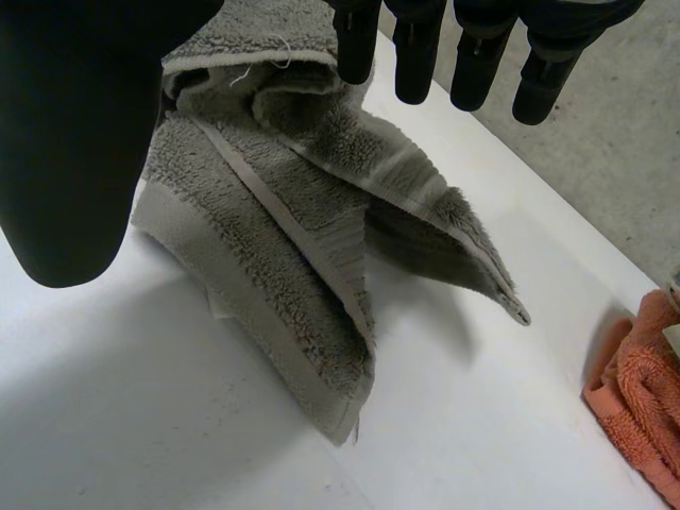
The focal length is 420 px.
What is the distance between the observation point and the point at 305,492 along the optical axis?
0.459 feet

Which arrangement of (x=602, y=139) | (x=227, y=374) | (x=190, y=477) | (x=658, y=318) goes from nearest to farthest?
(x=190, y=477), (x=227, y=374), (x=658, y=318), (x=602, y=139)

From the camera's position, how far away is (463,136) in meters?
0.508

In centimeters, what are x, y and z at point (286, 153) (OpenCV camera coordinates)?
(-2.5, -4.9, 21.0)

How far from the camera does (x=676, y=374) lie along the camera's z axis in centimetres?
22.5

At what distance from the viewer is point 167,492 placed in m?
0.120

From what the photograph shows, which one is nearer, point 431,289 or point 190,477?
point 190,477

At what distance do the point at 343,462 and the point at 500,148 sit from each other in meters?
0.519

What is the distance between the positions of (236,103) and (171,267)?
0.093 m

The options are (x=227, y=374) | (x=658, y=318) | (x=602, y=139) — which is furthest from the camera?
(x=602, y=139)

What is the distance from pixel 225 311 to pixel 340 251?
0.187ft

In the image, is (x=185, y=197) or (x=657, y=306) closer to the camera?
(x=185, y=197)

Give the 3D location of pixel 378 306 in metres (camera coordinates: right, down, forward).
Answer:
(0.022, 0.029, 0.218)

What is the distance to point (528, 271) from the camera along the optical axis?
1.121ft

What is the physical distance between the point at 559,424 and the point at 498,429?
0.053 metres

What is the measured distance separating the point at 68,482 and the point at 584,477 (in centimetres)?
23.3

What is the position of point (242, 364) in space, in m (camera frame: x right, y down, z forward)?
(-0.035, 0.043, 0.158)

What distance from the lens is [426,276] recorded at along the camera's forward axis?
0.251m

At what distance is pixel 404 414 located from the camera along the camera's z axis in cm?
18.1

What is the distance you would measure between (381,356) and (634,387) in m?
0.155

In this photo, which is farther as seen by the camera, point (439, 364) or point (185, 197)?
point (439, 364)

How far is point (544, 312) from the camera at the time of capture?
0.309 metres

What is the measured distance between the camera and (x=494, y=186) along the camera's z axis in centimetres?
43.8
